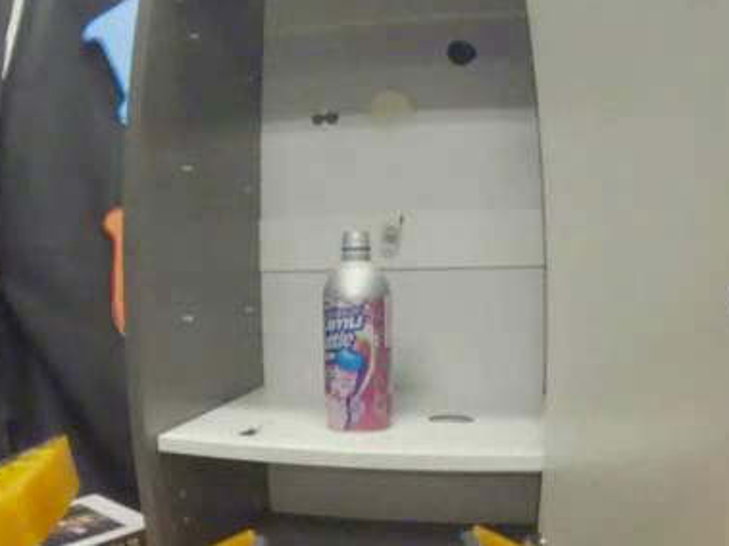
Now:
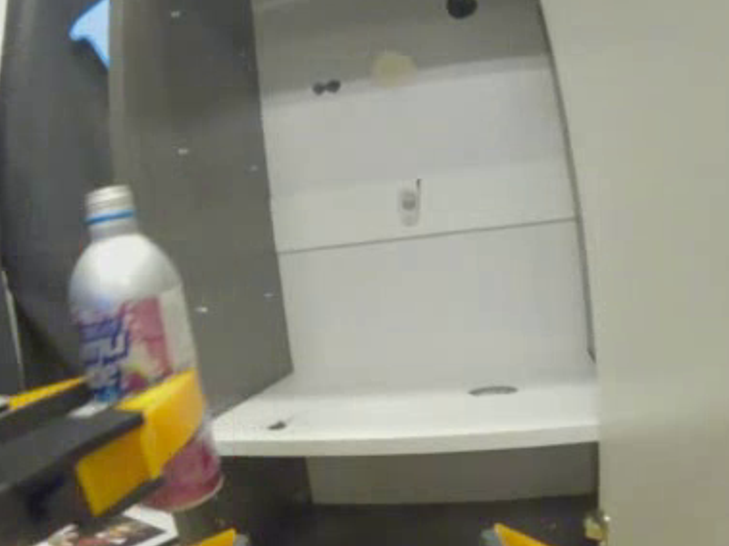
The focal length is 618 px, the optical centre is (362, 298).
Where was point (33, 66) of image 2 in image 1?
[43, 62]
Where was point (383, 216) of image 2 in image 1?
[365, 246]
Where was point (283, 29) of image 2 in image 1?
[291, 58]
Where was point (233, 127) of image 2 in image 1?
[234, 148]
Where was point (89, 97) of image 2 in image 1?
[94, 98]
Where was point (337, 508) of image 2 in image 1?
[293, 517]
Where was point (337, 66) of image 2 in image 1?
[338, 99]
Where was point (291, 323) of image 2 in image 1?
[267, 339]
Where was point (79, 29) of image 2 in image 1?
[92, 31]
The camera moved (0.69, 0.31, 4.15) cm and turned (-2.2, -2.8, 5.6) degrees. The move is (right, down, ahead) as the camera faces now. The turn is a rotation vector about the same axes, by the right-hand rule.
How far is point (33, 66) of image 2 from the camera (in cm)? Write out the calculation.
In image 1: (43, 62)
Lens distortion: too large to triangulate
Depth ≈ 109.2 cm
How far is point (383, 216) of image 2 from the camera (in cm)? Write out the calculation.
In image 1: (365, 246)
Lens distortion: too large to triangulate
Depth ≈ 70.3 cm
